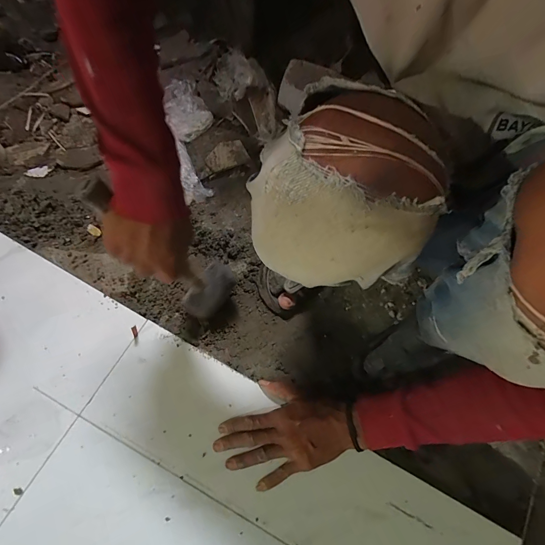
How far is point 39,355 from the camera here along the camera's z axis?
1.519 ft

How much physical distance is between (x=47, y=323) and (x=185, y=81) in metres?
0.675

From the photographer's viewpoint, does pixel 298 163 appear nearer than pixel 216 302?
Yes

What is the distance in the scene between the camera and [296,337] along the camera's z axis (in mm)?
559

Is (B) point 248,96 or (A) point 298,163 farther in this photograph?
(B) point 248,96

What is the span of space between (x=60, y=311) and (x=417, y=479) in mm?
591

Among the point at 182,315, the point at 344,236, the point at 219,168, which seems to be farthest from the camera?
the point at 219,168

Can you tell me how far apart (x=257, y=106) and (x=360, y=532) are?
0.858 metres

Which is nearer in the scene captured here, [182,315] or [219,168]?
[182,315]

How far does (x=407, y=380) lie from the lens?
0.497m

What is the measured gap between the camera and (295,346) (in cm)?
55.1

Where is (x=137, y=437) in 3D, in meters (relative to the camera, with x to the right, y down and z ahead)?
(-0.192, 0.234, 0.430)

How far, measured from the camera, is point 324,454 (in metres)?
0.411

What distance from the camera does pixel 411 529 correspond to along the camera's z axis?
0.417 m

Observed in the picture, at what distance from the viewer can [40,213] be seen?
59.2 cm

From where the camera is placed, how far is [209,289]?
0.486 m

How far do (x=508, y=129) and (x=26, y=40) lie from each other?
3.981 feet

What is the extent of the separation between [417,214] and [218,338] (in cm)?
39.9

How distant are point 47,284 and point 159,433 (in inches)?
12.18

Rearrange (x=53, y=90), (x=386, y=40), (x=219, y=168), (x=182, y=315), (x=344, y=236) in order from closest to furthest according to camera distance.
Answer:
1. (x=344, y=236)
2. (x=386, y=40)
3. (x=182, y=315)
4. (x=219, y=168)
5. (x=53, y=90)

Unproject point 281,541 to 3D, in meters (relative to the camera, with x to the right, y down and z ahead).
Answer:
(0.010, 0.350, 0.396)

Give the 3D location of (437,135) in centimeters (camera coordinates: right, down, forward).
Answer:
(9.8, -8.1, 20.8)

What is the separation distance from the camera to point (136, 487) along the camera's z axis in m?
0.404
